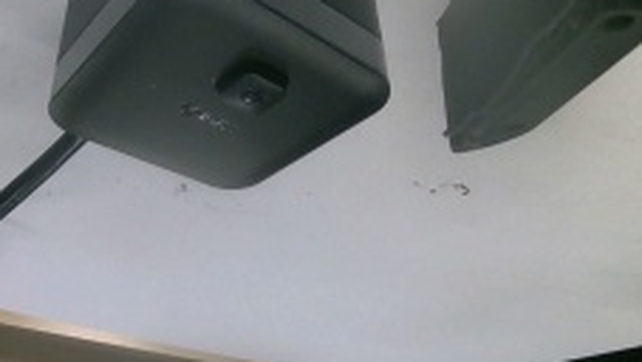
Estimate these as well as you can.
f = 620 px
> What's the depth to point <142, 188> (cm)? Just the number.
27.2
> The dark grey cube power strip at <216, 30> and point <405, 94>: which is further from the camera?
point <405, 94>
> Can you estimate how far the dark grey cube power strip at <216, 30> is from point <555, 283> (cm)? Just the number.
35.7
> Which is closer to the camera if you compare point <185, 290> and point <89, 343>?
point <185, 290>
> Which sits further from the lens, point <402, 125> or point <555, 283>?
point <555, 283>
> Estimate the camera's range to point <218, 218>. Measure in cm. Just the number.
30.6
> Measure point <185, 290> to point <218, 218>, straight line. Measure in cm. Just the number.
10.1
